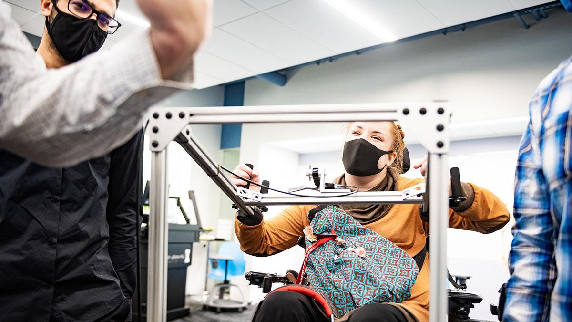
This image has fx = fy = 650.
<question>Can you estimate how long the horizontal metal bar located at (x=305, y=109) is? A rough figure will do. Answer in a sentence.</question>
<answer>The span of the horizontal metal bar located at (x=305, y=109) along its longest direction is 0.5 meters.</answer>
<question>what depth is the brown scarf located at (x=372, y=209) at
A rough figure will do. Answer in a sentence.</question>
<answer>The brown scarf located at (x=372, y=209) is at a depth of 1.9 meters.</answer>
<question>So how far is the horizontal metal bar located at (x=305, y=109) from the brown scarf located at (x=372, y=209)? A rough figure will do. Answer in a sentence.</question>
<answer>The Euclidean distance from the horizontal metal bar located at (x=305, y=109) to the brown scarf located at (x=372, y=209) measures 0.6 meters.</answer>
